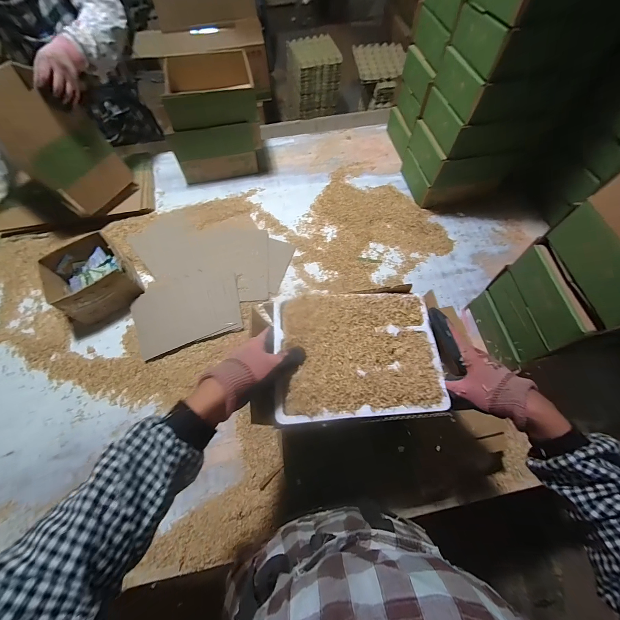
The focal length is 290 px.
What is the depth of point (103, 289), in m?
0.706
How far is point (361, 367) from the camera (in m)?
0.407
